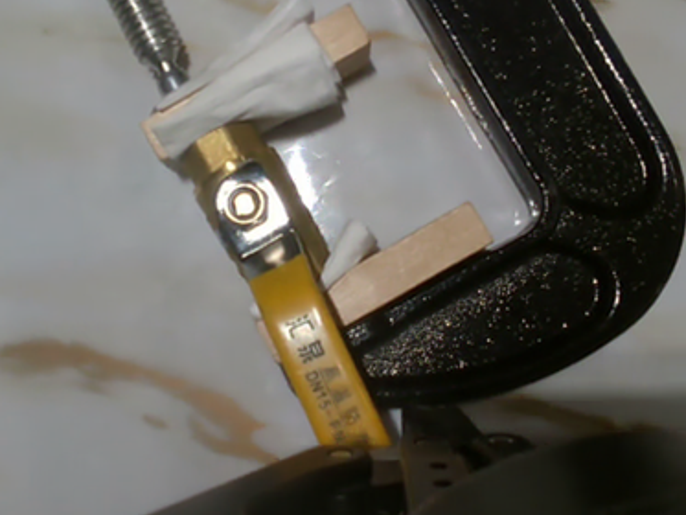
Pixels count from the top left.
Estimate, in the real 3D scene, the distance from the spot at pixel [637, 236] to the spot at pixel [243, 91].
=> 12.7 centimetres
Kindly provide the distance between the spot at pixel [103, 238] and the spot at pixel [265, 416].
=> 8.2 centimetres
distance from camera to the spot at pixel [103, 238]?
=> 28.0 centimetres
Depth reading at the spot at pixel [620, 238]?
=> 25.9 centimetres
